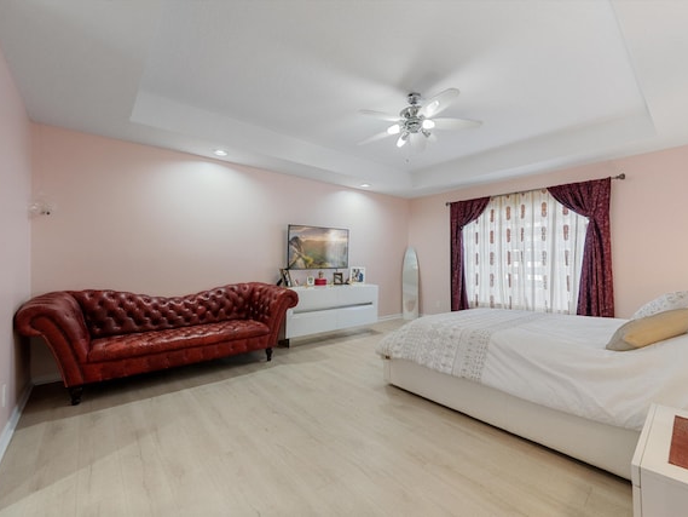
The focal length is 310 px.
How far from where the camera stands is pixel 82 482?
5.58ft

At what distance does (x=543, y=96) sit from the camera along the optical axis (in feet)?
9.49

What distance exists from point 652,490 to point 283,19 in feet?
9.58

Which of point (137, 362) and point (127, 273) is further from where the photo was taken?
point (127, 273)

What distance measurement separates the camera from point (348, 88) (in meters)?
2.87

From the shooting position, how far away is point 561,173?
169 inches

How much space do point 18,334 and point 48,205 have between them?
1215 mm

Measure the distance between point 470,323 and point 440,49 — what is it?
214 cm

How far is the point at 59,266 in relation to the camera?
314 centimetres

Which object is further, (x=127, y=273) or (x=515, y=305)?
(x=515, y=305)

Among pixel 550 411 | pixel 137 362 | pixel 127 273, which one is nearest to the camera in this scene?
pixel 550 411

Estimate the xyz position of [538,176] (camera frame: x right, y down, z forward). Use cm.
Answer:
(290, -122, 454)

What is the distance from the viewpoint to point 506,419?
6.82ft

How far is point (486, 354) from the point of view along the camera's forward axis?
7.10ft

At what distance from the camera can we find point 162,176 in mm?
3699

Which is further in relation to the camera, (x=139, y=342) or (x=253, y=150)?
(x=253, y=150)

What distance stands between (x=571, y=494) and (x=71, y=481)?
102 inches

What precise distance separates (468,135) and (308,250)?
2.71 m

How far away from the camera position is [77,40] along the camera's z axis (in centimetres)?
193

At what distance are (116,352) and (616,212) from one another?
5.66 meters

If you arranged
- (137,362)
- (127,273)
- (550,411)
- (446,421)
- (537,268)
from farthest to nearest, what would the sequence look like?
(537,268)
(127,273)
(137,362)
(446,421)
(550,411)

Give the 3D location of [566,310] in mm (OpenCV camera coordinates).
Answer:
(3063, 713, 4176)

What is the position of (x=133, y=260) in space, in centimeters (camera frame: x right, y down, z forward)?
(-231, 3, 352)
